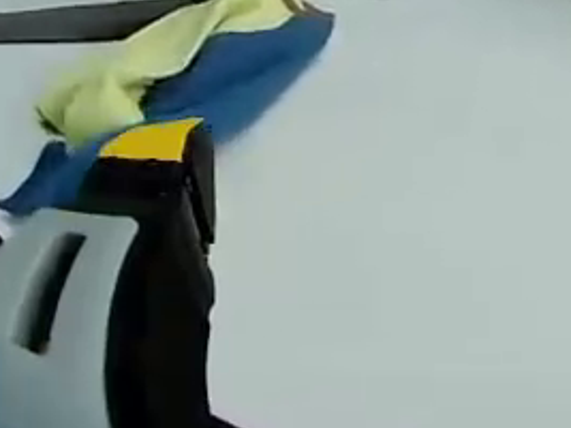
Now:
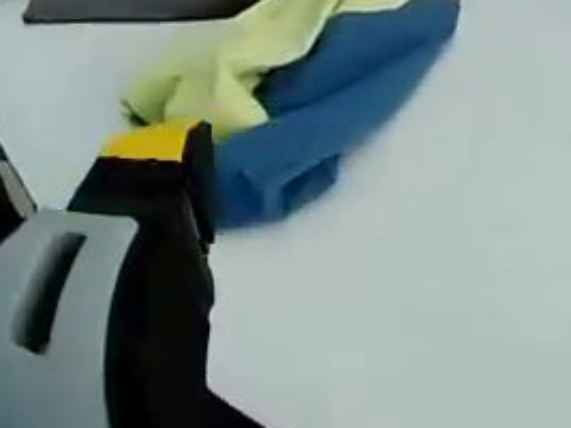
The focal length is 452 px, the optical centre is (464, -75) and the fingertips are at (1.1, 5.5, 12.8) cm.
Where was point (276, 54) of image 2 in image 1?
[159, 69]
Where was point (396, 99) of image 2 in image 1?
[253, 113]
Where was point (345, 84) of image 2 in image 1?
[210, 98]
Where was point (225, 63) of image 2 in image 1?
[112, 74]
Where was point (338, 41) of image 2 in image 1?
[213, 58]
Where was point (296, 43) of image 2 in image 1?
[177, 60]
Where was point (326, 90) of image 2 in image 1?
[197, 100]
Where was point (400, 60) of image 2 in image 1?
[261, 76]
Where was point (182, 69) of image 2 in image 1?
[80, 80]
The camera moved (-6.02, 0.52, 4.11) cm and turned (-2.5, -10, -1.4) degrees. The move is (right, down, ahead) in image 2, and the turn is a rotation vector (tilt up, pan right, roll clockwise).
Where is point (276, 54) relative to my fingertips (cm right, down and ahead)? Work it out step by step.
Match in image 1: (159, 69)
Lens distortion: too large to triangulate
Depth: about 29.0 cm
Right of the camera: about -13.2 cm
Down from the camera: about 9.1 cm
From the fingertips = (right, down, depth) - fingertips = (-13.2, 9.1, 29.0) - (1.1, 5.5, 12.8) = (-14.3, 3.6, 16.2) cm
Is that point where the fingertips would close? no
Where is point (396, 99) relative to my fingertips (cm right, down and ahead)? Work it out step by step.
Match in image 1: (253, 113)
Lens distortion: too large to triangulate
Depth: about 28.8 cm
Right of the camera: about -4.6 cm
Down from the camera: about 11.8 cm
From the fingertips = (right, down, depth) - fingertips = (-4.6, 11.8, 28.8) - (1.1, 5.5, 12.8) = (-5.7, 6.3, 16.0) cm
Is that point where the fingertips would close? no
